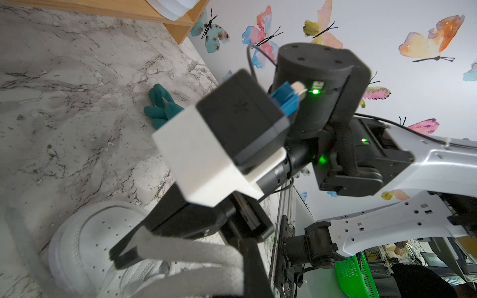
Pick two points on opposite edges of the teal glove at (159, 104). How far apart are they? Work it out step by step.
True span ~ 5.4 cm
Edge pixels: (148, 116), (170, 95)
Span in the image = sqrt((170 - 148)**2 + (116 - 95)**2) = 30 px
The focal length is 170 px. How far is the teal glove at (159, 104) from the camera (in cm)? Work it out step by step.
Distance from the camera = focal length * true span / span in the image = 170 * 5.4 / 30 = 30.6 cm
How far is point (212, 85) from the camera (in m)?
0.526
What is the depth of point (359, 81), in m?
0.116
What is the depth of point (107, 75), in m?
0.272
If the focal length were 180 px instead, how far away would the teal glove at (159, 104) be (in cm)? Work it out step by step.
Distance from the camera = focal length * true span / span in the image = 180 * 5.4 / 30 = 32.4 cm
